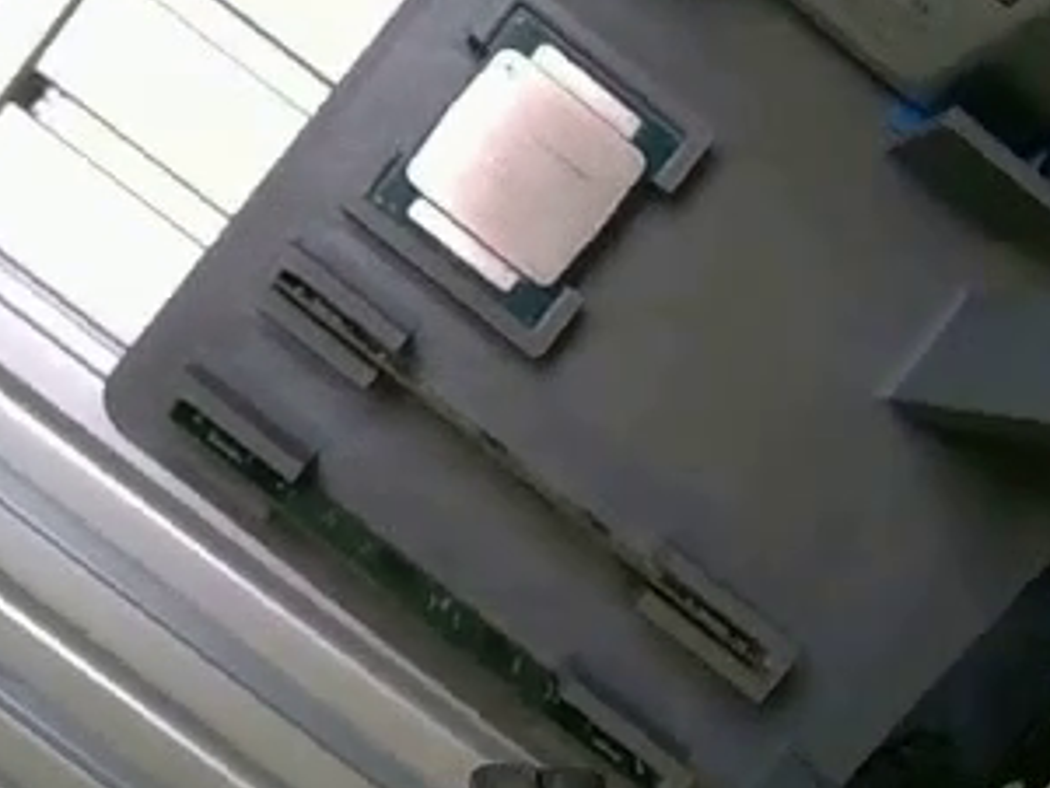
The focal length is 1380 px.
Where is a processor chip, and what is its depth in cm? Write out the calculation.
Location: (519, 166)
Edges: (459, 250), (594, 85)
Apparent size = √((594 - 459)² + (250 - 85)²) = 213 px
Physical size ≈ 4.7 cm
Depth = focal length × physical size / apparent size = 1380 × 4.7 / 213 = 30.5 cm
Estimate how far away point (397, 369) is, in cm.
29.3
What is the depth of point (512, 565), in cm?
32.2
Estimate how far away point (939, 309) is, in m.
0.32
